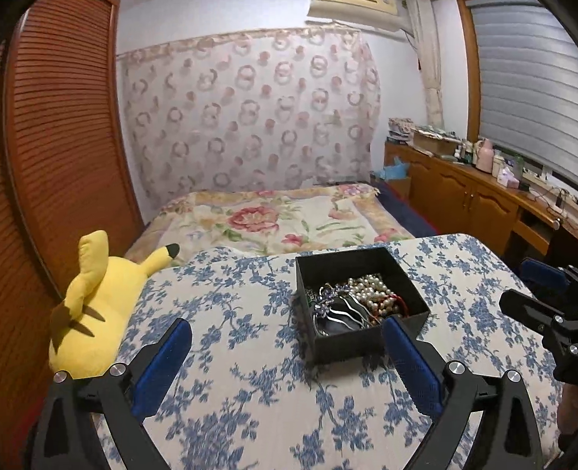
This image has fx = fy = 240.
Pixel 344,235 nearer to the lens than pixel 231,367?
No
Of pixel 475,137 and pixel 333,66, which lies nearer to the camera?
Pixel 475,137
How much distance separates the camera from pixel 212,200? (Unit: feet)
4.5 ft
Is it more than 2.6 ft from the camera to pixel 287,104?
Yes
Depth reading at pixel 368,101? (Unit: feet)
6.2 ft
